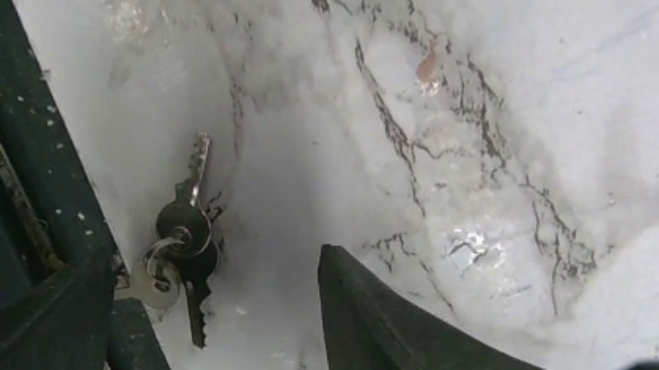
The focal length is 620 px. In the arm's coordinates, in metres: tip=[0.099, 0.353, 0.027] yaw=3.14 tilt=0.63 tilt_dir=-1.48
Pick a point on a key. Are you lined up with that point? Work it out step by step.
Key: at (195, 270)
Where the gripper would land if lowered vertically: (221, 238)
Offset right in the picture ~ -0.007 m
Offset up in the picture ~ -0.009 m
Picture right, in the arm's axes = (cos(yaw), sin(yaw)) = (cos(3.14), sin(3.14)) = (-1.000, 0.002)
Picture up, in the arm's axes = (-sin(yaw), cos(yaw)) = (-0.002, -1.000)
Move = offset right * picture right + offset up * picture up = -0.007 * (-1.000, 0.002) + (-0.009) * (-0.002, -1.000) = (0.007, 0.009) m
Goal = tip + move = (0.099, 0.353) + (0.007, 0.009) = (0.106, 0.362) m
Length of the move = sqrt(0.007**2 + 0.009**2) = 0.011 m
Lined up (within 0.02 m)? 0.011 < 0.02, so yes
